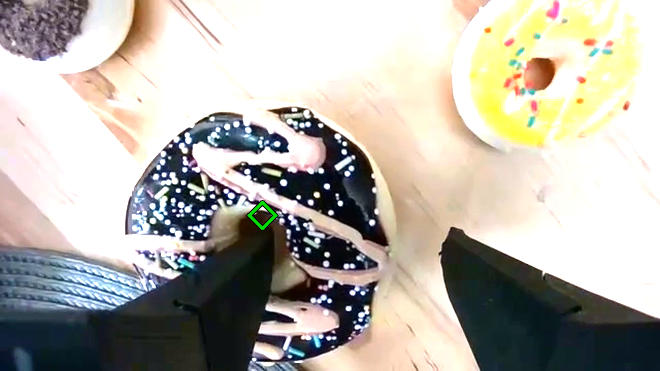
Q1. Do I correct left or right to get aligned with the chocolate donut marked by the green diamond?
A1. left

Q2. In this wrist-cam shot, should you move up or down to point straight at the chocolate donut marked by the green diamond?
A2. up

